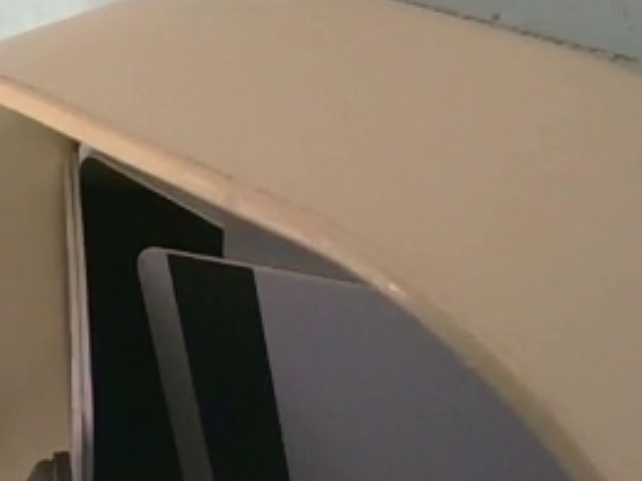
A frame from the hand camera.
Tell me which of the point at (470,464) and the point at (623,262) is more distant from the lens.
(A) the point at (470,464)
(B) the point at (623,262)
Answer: A
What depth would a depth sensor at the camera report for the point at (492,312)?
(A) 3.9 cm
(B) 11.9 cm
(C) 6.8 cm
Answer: C
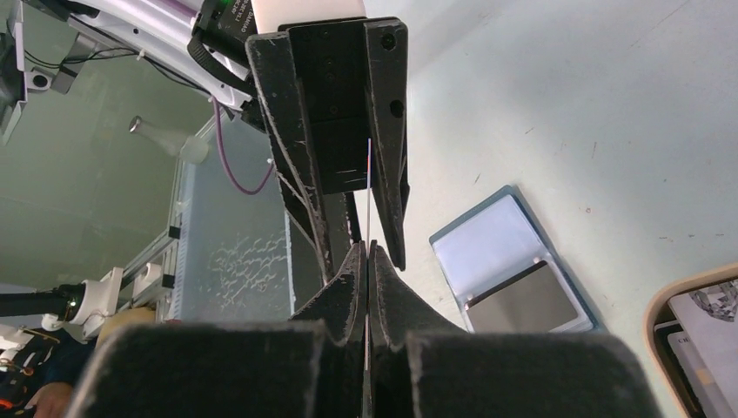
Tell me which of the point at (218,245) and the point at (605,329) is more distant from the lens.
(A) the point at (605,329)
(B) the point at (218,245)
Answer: B
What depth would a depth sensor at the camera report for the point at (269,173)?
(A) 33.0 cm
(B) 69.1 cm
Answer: B
